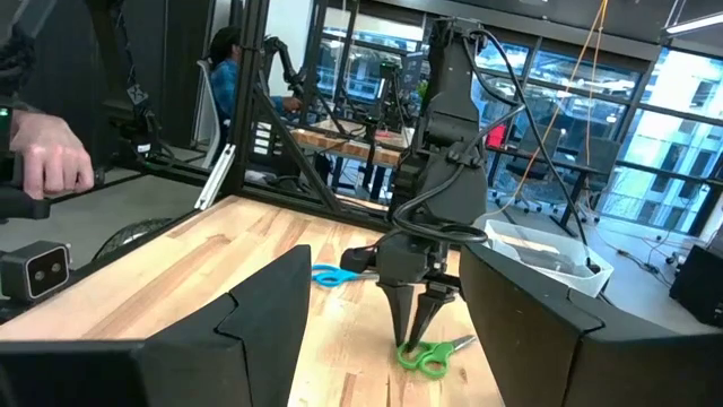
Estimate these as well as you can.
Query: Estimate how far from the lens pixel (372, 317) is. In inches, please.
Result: 18.7in
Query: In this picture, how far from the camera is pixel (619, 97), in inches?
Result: 149.4in
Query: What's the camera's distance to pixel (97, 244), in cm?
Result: 195.6cm
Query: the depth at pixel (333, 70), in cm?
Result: 373.8cm
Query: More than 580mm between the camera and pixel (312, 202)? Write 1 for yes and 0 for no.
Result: 1
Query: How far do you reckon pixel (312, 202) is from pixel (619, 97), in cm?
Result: 424.4cm
